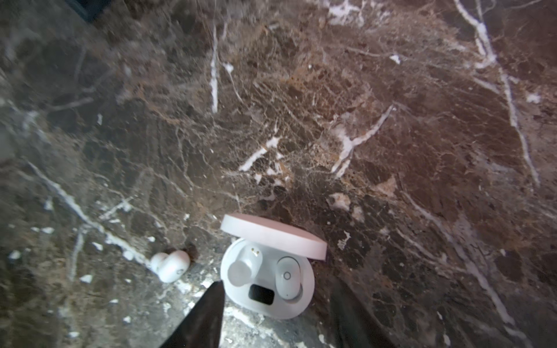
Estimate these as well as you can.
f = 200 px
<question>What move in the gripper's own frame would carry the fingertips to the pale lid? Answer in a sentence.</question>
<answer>Move the gripper 0.5 centimetres left, 2.5 centimetres up and 1.2 centimetres forward.</answer>
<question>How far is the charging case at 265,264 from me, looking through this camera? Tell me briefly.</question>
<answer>Close to 12.3 centimetres.</answer>
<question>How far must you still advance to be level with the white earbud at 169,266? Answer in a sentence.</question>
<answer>It's 3.3 centimetres.</answer>
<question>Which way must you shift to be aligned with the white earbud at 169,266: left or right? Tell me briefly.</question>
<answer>My answer: left.</answer>
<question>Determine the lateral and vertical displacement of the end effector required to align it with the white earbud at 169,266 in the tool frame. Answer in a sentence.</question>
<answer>The alignment correction needed for the white earbud at 169,266 in the gripper's own frame is 7.1 centimetres left and 2.1 centimetres down.</answer>
